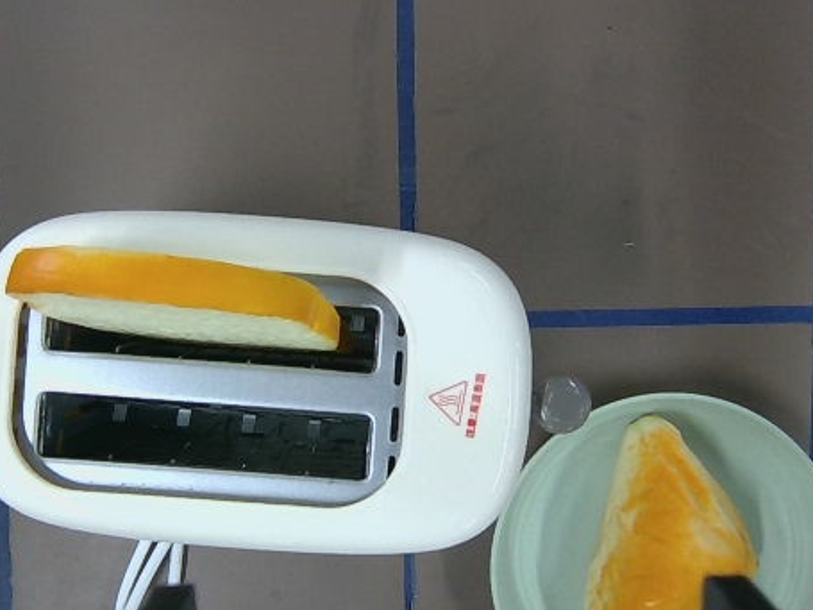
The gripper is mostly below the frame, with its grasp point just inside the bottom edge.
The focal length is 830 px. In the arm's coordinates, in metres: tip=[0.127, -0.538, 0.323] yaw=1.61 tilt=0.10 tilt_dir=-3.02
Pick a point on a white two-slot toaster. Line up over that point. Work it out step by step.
White two-slot toaster: at (381, 444)
Going straight down, the gripper lands at: (419, 443)
Error right in the image ≈ -0.015 m
Error up in the image ≈ 0.000 m
Image right, in the arm's axes = (cos(yaw), sin(yaw)) = (cos(1.61), sin(1.61)) = (-0.039, 0.999)
Image up, in the arm's axes = (-sin(yaw), cos(yaw)) = (-0.999, -0.039)
Move = error right * image right + error up * image up = -0.015 * (-0.039, 0.999) + 0.000 * (-0.999, -0.039) = (0.001, -0.015) m
Target = tip + move = (0.127, -0.538) + (0.001, -0.015) = (0.128, -0.553) m
Length of the move = sqrt(0.001^2 + (-0.015)^2) = 0.015 m
Lined up before the move (within 0.02 m)? 0.015 < 0.02, so yes
